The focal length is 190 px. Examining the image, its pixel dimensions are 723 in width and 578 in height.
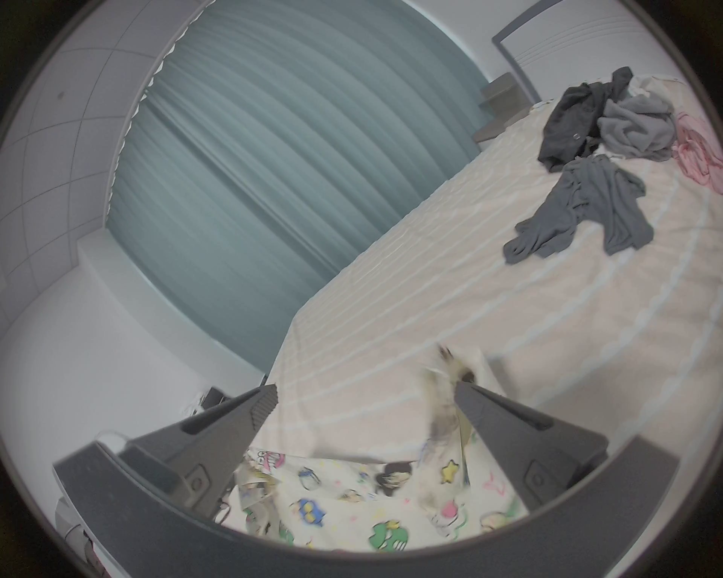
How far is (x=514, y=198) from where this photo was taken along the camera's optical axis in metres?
0.362

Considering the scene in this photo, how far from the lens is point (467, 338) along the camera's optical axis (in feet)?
0.865

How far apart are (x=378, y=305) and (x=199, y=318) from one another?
7.135 feet

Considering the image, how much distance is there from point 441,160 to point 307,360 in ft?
4.302

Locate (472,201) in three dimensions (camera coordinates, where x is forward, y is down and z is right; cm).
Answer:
(50.9, -26.5, 33.6)

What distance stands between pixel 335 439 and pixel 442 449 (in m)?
0.208

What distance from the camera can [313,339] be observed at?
28.46 inches

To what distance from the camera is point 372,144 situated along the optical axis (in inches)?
39.30

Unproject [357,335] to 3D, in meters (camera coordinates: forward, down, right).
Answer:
(0.509, 0.123, -0.010)

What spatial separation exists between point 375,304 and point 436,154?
1.074 metres

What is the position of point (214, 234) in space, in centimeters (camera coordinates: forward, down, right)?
(128.5, -43.0, -115.3)

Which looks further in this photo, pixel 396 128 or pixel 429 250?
pixel 396 128

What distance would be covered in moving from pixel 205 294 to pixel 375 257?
174.8 cm

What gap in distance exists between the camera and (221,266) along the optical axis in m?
1.425

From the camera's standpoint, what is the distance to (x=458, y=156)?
1003mm

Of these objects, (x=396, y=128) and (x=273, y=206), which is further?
(x=273, y=206)

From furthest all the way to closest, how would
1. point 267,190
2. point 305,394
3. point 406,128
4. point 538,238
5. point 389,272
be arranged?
point 267,190 → point 406,128 → point 389,272 → point 305,394 → point 538,238

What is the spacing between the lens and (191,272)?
1.459 meters

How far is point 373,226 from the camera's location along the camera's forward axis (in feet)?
4.112

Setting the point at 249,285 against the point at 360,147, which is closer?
the point at 360,147

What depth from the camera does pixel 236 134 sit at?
93.6cm

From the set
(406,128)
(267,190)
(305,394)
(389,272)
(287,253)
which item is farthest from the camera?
(287,253)

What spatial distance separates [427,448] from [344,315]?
50.2 cm
